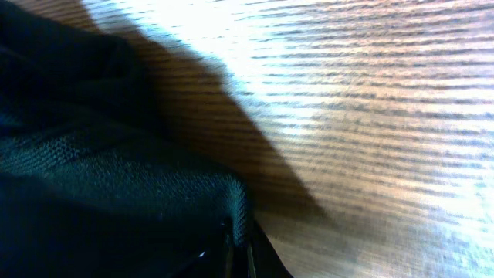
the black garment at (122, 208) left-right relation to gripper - Left
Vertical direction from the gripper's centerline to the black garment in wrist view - Up
